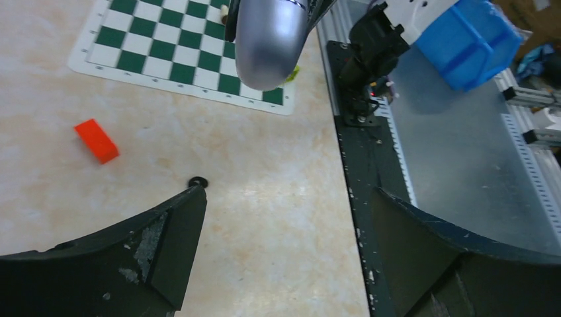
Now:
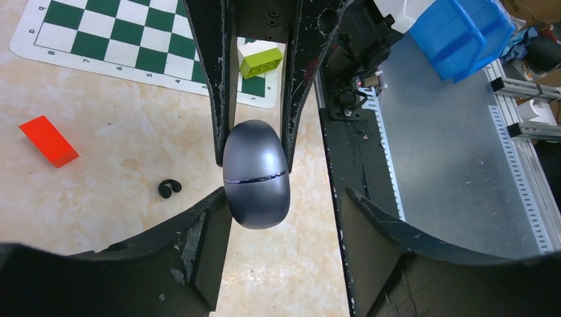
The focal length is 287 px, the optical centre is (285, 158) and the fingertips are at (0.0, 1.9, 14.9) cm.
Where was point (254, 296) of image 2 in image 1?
[275, 287]
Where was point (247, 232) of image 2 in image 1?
[268, 227]
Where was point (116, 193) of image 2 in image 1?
[150, 187]
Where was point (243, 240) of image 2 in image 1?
[264, 234]
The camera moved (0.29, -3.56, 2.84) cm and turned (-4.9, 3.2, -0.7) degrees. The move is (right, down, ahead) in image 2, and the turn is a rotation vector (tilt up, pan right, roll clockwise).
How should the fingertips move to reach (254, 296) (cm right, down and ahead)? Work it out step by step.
In image 1: (275, 287)
Lens distortion: small
Corrected for the turn = (275, 287) rotated by (4.9, -3.2, 0.7) degrees = (258, 259)
Parallax in y = 259 - 296 = -37 px
Pixels from centre = 259 - 158 = 101 px
Depth = (focal length * move down - pixels from centre * move ahead) / parallax = (287 * (-3.56) - 101 * 2.84) / (-37) = (-1021.72 - 286.84) / (-37) = -1308.56 / (-37) = 35.4 cm
Right of the camera: about -3.8 cm
Down from the camera: about 17.2 cm
Offset = (right, down, depth) - fingertips = (-3.8, 17.2, 35.4) - (0.0, 1.9, 14.9) = (-3.8, 15.3, 20.5) cm
Between the fingers? no
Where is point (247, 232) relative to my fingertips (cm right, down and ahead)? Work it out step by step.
In image 1: (268, 227)
Lens distortion: small
Corrected for the turn = (268, 227) rotated by (4.9, -3.2, 0.7) degrees = (252, 201)
Parallax in y = 201 - 232 = -31 px
Pixels from centre = 201 - 158 = 43 px
Depth = (focal length * move down - pixels from centre * move ahead) / parallax = (287 * (-3.56) - 43 * 2.84) / (-31) = (-1021.72 - 122.12) / (-31) = -1143.84 / (-31) = 36.9 cm
Right of the camera = (x - centre x) * depth / focal length = (247 - 285) * 36.9 / 287 = -4.9 cm
Down from the camera = (y - centre y) * depth / focal length = (232 - 158) * 36.9 / 287 = 9.5 cm
Offset = (right, down, depth) - fingertips = (-4.9, 9.5, 36.9) - (0.0, 1.9, 14.9) = (-4.9, 7.6, 22.0) cm
Between the fingers? no
